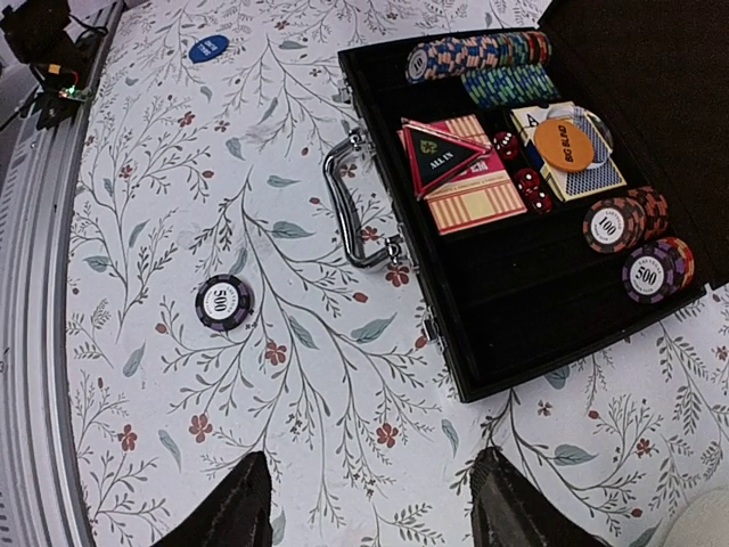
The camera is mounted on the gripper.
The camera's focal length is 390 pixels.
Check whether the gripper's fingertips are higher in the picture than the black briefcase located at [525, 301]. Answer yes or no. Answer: No
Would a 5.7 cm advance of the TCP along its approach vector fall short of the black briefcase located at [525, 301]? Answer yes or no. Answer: Yes
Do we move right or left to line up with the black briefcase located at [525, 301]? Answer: Right
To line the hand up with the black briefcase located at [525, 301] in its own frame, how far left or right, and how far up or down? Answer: Right: 10.1 cm and down: 3.0 cm
